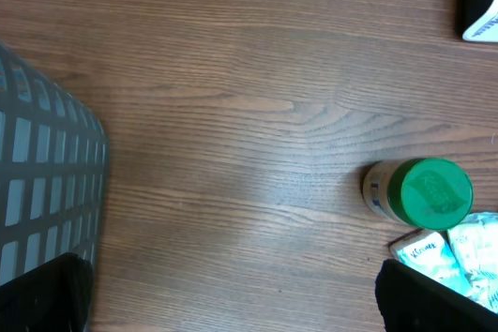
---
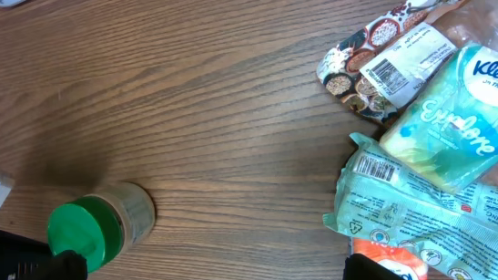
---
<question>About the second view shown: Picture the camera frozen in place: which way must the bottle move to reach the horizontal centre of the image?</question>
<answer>Right</answer>
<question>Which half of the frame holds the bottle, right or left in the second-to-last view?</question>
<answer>Right</answer>
